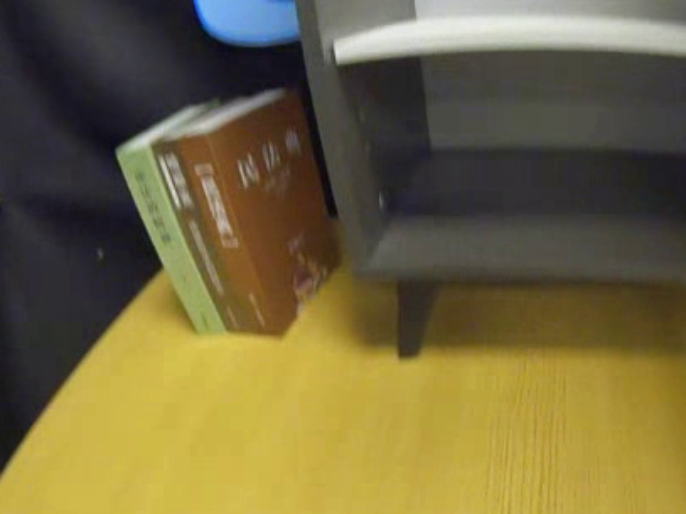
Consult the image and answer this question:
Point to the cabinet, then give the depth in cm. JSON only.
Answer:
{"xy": [572, 59], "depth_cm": 55.5}

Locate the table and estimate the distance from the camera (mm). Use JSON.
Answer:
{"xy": [285, 481], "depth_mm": 407}

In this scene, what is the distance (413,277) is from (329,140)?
0.448 feet

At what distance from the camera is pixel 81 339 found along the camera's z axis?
0.990 m

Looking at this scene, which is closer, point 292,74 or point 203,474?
point 203,474

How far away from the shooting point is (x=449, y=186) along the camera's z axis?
1.793 feet

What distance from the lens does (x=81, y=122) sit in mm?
814

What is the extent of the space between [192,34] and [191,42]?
0.048 ft

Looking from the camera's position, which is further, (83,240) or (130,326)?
(83,240)

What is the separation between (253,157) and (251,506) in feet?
1.170

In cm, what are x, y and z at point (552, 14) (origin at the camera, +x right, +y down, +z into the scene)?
(20.2, -32.9, 54.1)

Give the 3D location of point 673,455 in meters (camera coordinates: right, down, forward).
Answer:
(0.237, 0.160, 0.323)

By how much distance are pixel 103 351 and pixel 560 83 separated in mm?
644

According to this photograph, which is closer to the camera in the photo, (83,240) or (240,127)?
(240,127)

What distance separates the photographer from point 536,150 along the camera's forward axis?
599 mm

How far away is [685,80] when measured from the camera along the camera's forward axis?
0.513m

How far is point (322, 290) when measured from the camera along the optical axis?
62.9 cm

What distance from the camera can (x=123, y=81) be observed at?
2.524 ft

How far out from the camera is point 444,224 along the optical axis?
1.562 feet
